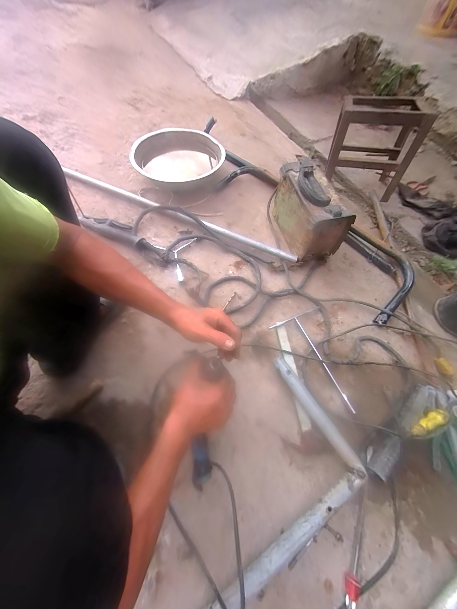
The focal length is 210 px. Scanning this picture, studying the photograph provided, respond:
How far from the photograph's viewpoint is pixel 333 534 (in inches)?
17.53

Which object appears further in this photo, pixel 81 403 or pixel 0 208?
pixel 81 403

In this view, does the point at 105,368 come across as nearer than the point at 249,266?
Yes

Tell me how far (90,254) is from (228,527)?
1.962 feet

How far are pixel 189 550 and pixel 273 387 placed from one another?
36.0 cm

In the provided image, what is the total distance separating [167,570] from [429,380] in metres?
0.752

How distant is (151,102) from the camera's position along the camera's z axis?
1296mm

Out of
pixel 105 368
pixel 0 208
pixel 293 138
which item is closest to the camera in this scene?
pixel 0 208

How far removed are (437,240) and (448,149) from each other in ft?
2.438

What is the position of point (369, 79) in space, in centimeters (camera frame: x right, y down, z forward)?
(89.5, -142.8, 133.8)

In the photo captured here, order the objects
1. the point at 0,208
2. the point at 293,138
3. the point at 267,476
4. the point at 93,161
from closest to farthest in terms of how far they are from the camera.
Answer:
1. the point at 0,208
2. the point at 267,476
3. the point at 93,161
4. the point at 293,138

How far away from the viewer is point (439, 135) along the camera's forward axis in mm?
1132

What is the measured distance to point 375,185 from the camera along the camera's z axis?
1.054 m

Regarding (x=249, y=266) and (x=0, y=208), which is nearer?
(x=0, y=208)

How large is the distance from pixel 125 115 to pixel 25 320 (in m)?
1.354

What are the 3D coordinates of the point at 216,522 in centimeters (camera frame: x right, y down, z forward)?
(-2.6, 45.2, 43.6)

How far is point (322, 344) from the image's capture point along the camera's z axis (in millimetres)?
618

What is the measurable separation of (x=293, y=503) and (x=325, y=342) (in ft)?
1.280

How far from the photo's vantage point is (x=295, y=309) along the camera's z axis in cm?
67.3

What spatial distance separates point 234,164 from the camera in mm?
1023

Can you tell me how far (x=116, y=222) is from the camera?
0.789 m

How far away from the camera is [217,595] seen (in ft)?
1.224

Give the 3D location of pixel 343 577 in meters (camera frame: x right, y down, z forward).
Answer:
(0.225, 0.538, 0.414)
